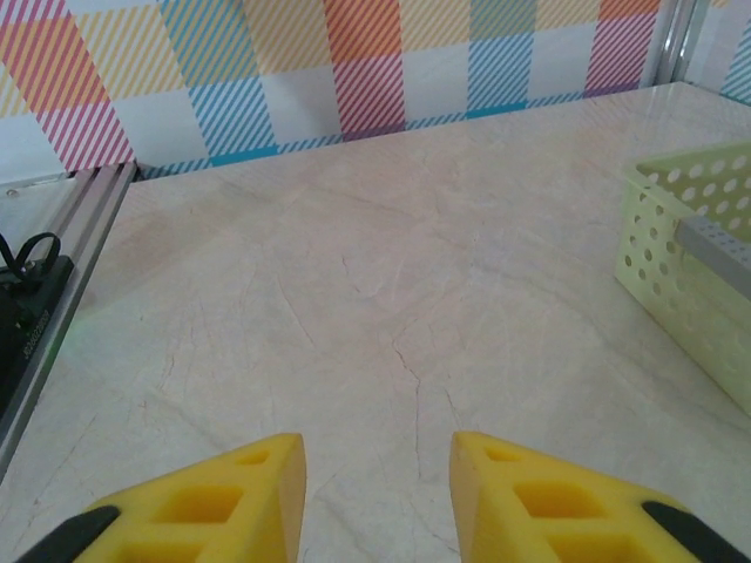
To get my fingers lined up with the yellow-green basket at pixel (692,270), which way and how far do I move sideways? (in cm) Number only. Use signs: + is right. 16.7
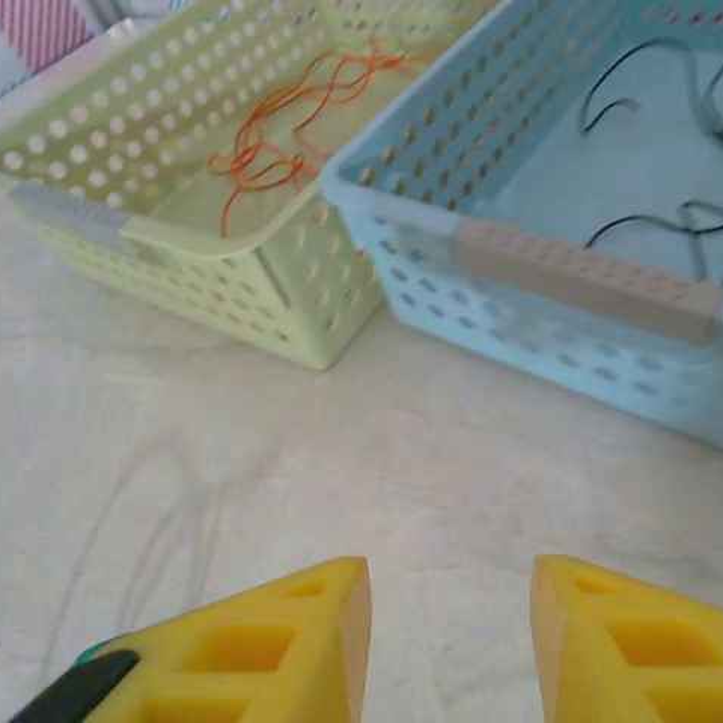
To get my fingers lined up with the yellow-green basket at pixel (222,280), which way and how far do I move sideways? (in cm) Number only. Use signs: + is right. -9.0
